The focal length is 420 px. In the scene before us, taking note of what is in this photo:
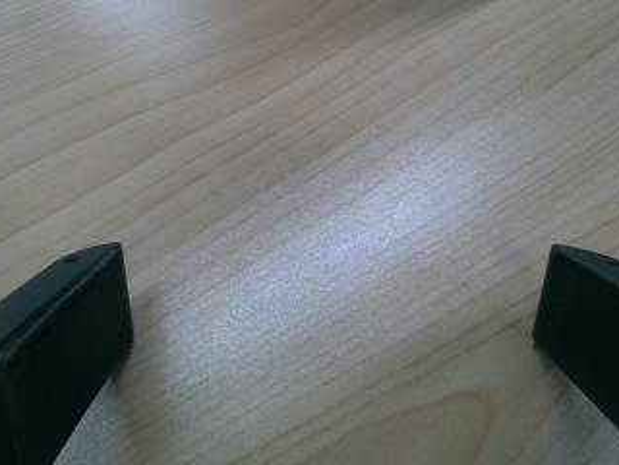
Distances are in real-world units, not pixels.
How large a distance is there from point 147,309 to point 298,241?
0.041 metres

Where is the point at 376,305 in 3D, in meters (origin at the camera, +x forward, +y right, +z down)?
(0.102, 0.016, 0.018)

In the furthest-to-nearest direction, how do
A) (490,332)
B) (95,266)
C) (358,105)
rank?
(358,105) → (490,332) → (95,266)

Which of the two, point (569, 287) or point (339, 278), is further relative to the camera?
point (339, 278)

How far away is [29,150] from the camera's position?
119mm

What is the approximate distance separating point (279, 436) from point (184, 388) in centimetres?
2.3

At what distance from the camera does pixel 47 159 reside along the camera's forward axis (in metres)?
0.118

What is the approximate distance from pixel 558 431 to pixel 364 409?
4.1 centimetres

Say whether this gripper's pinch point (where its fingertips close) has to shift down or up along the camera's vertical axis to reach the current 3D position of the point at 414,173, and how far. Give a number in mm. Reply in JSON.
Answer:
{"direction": "up", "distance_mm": 24}

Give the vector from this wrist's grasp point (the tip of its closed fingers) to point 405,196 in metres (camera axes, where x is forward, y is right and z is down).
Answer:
(0.002, 0.020, -0.017)

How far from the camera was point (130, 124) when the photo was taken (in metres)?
0.124

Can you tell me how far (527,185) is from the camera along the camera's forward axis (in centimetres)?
11.8

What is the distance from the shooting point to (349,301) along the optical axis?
102 millimetres

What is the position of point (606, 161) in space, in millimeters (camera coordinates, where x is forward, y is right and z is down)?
(122, 85, -20)

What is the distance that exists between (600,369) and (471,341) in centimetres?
2.9

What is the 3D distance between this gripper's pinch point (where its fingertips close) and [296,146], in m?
0.035

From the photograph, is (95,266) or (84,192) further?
(84,192)

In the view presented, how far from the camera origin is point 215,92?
0.130 m

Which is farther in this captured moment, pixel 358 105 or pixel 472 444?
pixel 358 105

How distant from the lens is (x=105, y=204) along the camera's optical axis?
0.112 metres

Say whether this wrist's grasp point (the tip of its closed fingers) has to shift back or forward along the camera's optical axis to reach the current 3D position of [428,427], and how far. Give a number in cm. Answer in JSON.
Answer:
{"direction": "back", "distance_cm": 2.3}

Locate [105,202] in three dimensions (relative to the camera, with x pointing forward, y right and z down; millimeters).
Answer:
(112, -56, -8)

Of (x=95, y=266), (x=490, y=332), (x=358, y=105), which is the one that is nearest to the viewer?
(x=95, y=266)

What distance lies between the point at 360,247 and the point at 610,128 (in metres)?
0.086

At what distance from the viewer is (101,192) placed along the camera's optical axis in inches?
4.48

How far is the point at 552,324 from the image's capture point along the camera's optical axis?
83mm
